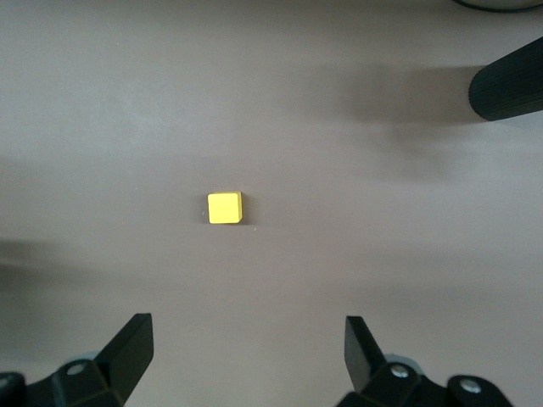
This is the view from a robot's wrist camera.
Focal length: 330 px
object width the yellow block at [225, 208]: 0.058 meters
